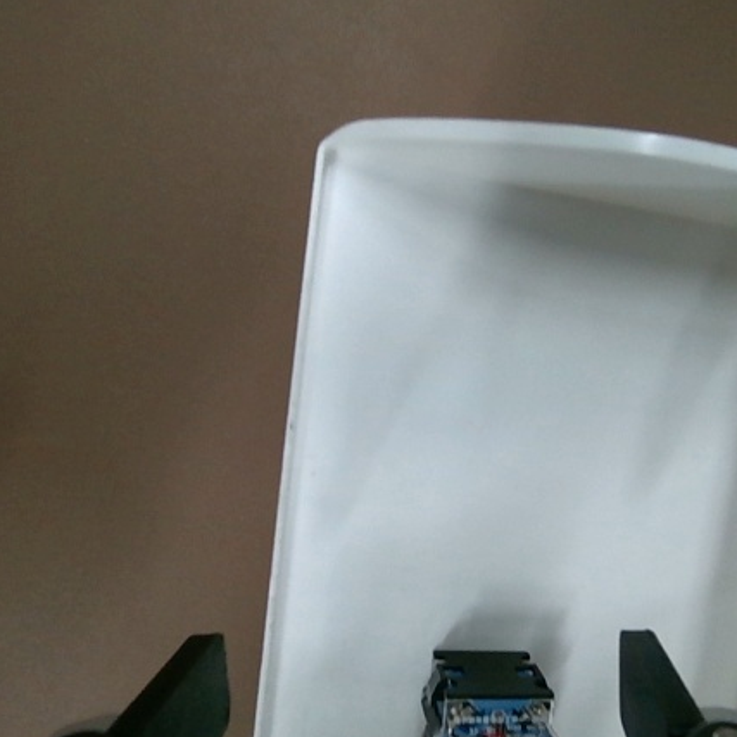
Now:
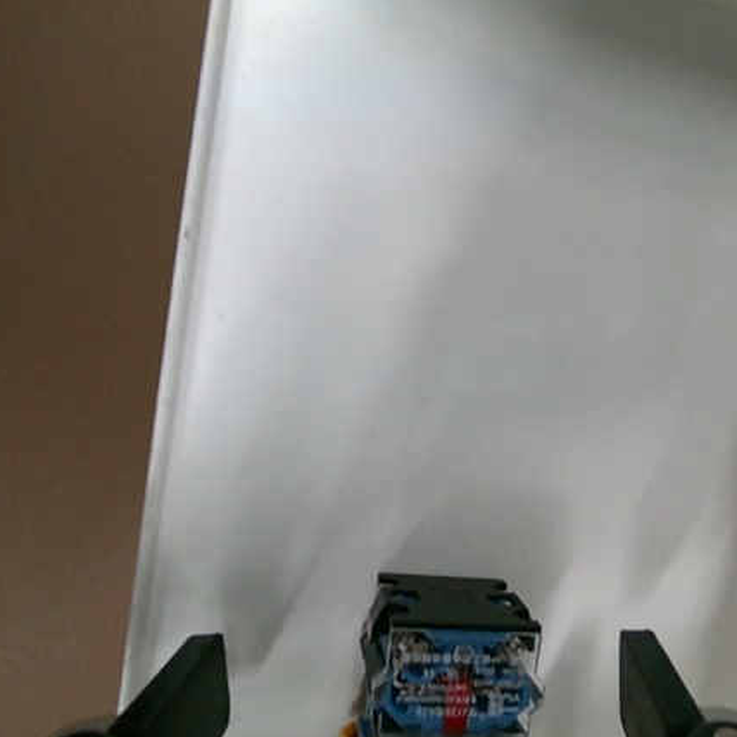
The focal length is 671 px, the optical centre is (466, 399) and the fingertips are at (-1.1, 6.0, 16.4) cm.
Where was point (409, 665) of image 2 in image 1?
[459, 725]
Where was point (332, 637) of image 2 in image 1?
[401, 700]
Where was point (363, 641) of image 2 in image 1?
[424, 702]
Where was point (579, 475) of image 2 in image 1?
[581, 573]
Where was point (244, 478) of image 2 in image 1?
[333, 587]
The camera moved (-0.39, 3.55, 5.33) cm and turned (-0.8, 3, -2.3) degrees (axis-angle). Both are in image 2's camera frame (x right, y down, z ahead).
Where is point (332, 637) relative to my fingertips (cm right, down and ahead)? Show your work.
Match in image 1: (401, 700)
Lens distortion: small
Without the rotation = (401, 700) rotated by (0.8, -3, 2.3) degrees = (354, 687)
Shift in y = 687 − 637 = 50 px
Pixels from centre = 687 − 399 = 288 px
Depth = (focal length × move down − pixels from centre × move ahead) / shift = (671 × 3.55 − 288 × 5.33) / 50 = (2382.05 − 1535.04) / 50 = 847.01 / 50 = 16.9 cm
Right of the camera = (x − centre x) × depth / focal length = (332 − 466) × 16.9 / 671 = -3.4 cm
Down from the camera = (y − centre y) × depth / focal length = (637 − 399) × 16.9 / 671 = 6.0 cm
From the fingertips = (right, down, depth) − fingertips = (-3.4, 6.0, 16.9) − (-1.1, 6.0, 16.4) = (-2.3, 0.0, 0.5) cm
Between the fingers? maybe
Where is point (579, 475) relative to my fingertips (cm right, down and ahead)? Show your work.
Match in image 1: (581, 573)
Lens distortion: small
Without the rotation = (581, 573) rotated by (0.8, -3, 2.3) degrees = (538, 566)
Shift in y = 566 − 475 = 91 px
Pixels from centre = 566 − 399 = 167 px
Depth = (focal length × move down − pixels from centre × move ahead) / shift = (671 × 3.55 − 167 × 5.33) / 91 = (2382.05 − 890.11) / 91 = 1491.94 / 91 = 16.4 cm
Right of the camera = (x − centre x) × depth / focal length = (579 − 466) × 16.4 / 671 = 2.8 cm
Down from the camera = (y − centre y) × depth / focal length = (475 − 399) × 16.4 / 671 = 1.9 cm
From the fingertips = (right, down, depth) − fingertips = (2.8, 1.9, 16.4) − (-1.1, 6.0, 16.4) = (3.9, -4.1, 0.0) cm
Between the fingers? no
